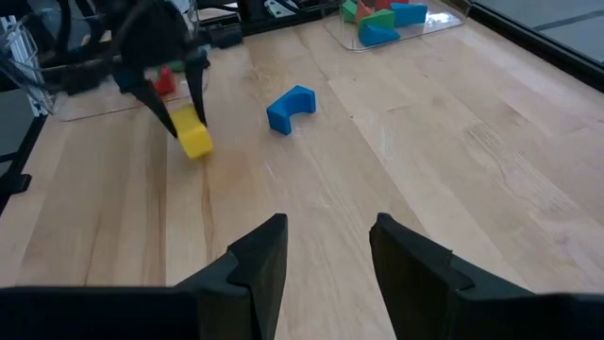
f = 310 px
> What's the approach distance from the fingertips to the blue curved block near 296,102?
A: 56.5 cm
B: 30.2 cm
B
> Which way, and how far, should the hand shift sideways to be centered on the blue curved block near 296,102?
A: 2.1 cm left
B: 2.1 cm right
A
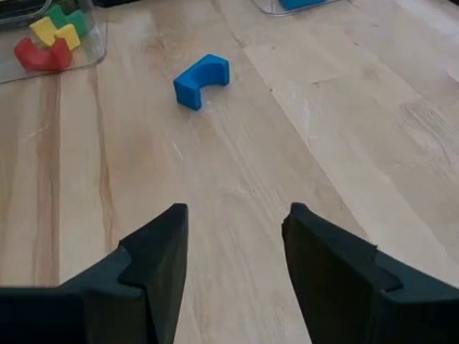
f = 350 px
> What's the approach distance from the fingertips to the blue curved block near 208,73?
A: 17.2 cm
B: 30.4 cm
B
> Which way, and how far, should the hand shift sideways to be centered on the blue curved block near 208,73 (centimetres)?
1.0 cm left
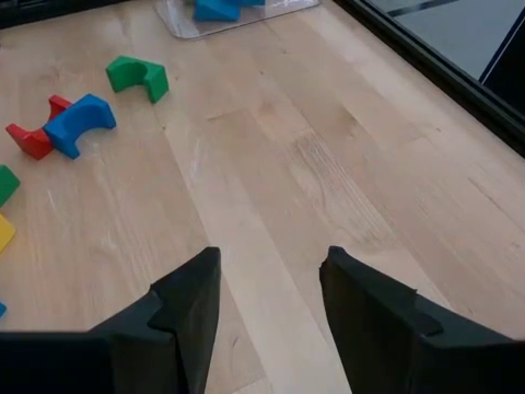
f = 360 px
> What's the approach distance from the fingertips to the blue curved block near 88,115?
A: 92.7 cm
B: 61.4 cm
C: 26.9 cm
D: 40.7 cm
C
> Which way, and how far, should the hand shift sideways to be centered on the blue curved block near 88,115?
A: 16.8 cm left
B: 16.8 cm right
A
